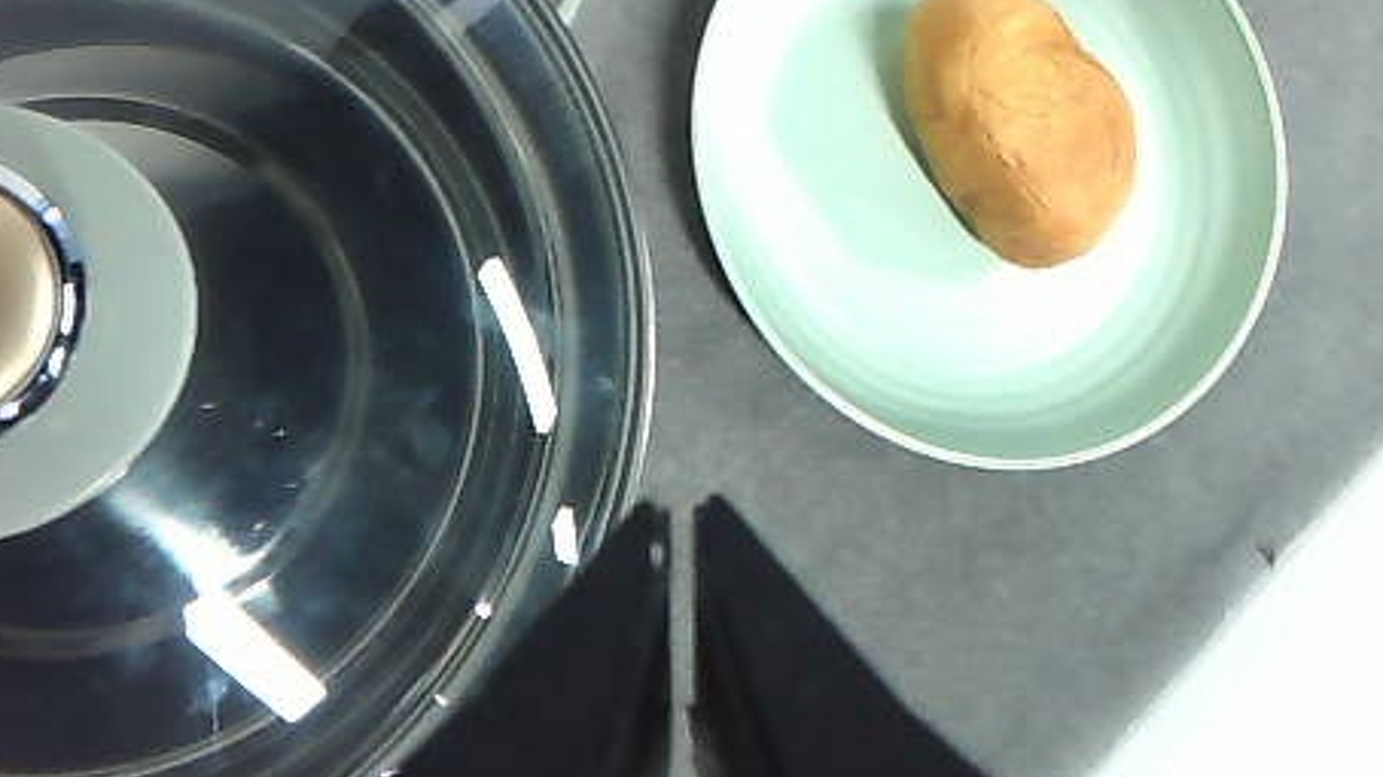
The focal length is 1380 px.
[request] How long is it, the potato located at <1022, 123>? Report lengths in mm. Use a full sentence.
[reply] The object referred to as the potato located at <1022, 123> is roughly 91mm long.
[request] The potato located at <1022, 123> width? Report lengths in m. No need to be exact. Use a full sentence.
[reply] For the potato located at <1022, 123>, the width is 0.06m.
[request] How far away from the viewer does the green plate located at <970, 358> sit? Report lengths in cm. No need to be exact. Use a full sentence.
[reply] From the lens, the green plate located at <970, 358> is about 45cm away.
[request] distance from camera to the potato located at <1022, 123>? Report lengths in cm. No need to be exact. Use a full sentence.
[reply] The depth of the potato located at <1022, 123> is 42cm.
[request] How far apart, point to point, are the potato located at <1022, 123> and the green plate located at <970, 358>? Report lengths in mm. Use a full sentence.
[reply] Measured in 3D, the distance from the potato located at <1022, 123> to the green plate located at <970, 358> is 82mm.
